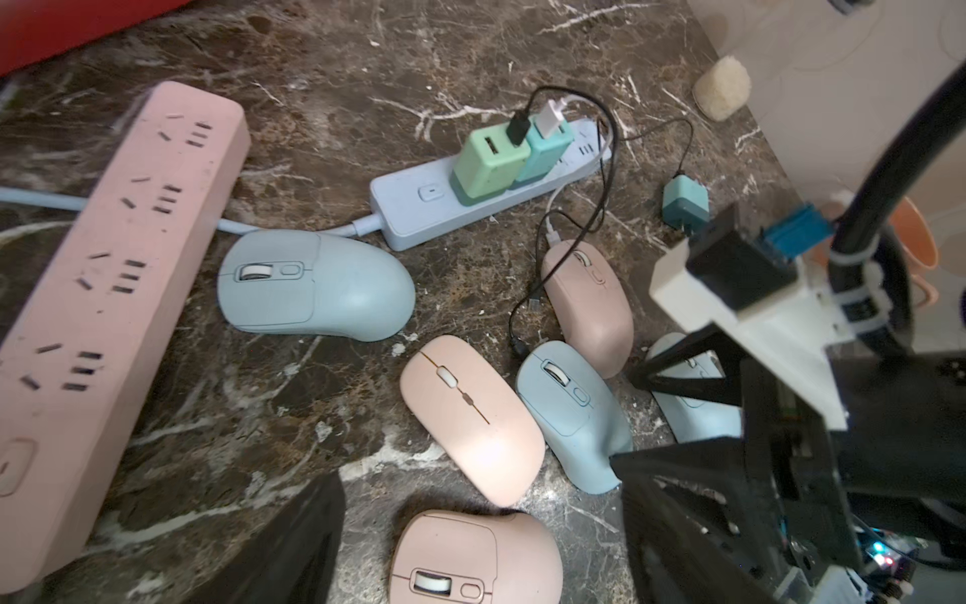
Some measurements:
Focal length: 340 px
Compared with the fingertips, the large blue mouse at (313, 285) sits off to the side by 91 mm to the left.
The lateral correction needed for the power strip is to the left.
Looking down the gripper's axis, the fingertips are behind the power strip by 171 mm.
The gap between the jaw tips and the rounded pink mouse at (477, 559) is about 118 mm.
The vertical component of the power strip's offset from the gripper axis, in the wrist image, is 36 mm up.
Only counting the approach direction, the large blue mouse at (313, 285) is forward of the fingertip plane by 109 mm.
